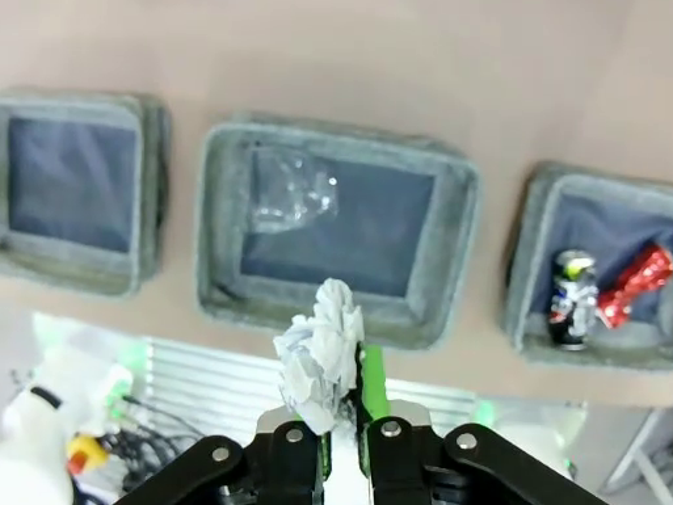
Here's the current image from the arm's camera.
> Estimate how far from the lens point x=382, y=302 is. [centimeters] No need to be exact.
59 centimeters.
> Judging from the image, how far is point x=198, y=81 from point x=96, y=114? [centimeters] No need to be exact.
14 centimeters.
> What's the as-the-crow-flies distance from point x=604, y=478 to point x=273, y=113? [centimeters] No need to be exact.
220 centimeters.
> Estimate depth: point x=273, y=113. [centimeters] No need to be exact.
52 centimeters.
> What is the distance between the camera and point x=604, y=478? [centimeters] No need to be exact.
181 centimeters.
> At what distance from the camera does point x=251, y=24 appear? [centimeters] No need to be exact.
49 centimeters.
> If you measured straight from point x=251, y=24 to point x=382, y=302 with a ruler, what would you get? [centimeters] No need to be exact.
36 centimeters.
